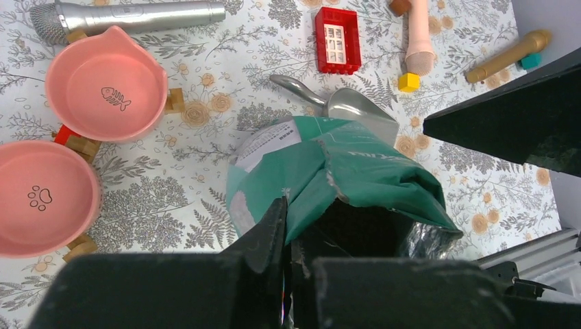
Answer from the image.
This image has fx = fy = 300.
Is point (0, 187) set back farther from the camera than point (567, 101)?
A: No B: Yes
B
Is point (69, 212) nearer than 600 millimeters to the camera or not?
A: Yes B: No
A
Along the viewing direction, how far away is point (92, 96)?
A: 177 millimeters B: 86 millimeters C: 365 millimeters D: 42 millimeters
C
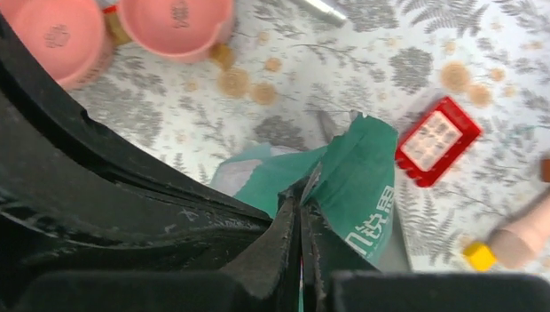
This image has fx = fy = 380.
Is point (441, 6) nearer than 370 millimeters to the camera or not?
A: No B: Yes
A
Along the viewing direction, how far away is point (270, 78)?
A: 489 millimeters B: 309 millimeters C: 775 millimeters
A
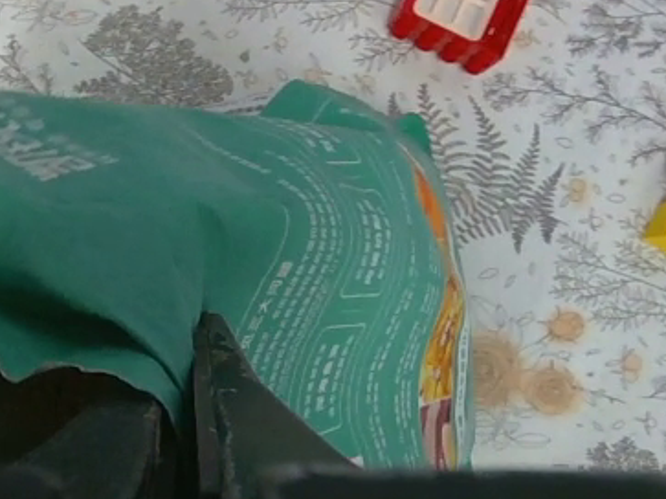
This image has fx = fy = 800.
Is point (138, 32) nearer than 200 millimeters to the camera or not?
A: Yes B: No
B
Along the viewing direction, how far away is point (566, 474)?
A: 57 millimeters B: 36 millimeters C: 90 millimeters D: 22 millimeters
B
